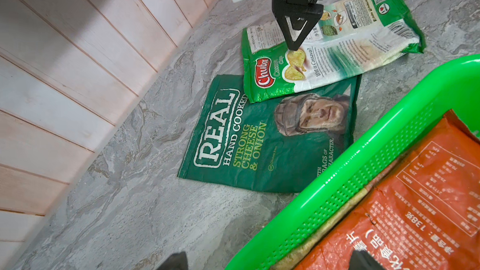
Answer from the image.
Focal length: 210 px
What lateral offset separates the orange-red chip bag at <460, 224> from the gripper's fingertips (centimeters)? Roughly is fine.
17 centimeters to the right
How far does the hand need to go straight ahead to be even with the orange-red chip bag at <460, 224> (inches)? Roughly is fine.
3 inches
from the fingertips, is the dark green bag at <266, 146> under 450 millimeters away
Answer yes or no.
Yes
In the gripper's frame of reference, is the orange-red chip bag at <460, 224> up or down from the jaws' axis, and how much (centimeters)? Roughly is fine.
6 centimeters down
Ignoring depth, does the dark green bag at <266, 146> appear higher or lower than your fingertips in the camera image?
Higher
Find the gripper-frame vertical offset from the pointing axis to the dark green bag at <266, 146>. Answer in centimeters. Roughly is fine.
6 centimeters down
